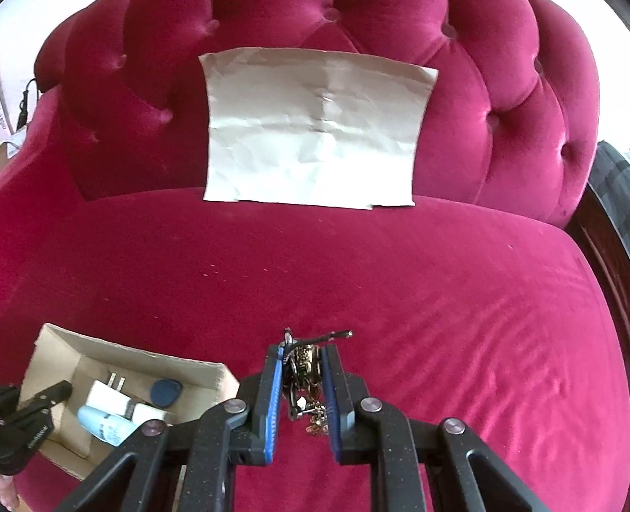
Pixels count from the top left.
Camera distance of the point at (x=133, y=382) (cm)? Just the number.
19
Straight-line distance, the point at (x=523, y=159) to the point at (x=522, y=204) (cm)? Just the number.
8
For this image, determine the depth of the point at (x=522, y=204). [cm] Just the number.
36
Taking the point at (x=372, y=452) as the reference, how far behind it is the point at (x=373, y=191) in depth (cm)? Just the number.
30
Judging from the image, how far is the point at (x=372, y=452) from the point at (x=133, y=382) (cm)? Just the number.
24
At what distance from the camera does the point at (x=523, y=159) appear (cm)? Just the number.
32
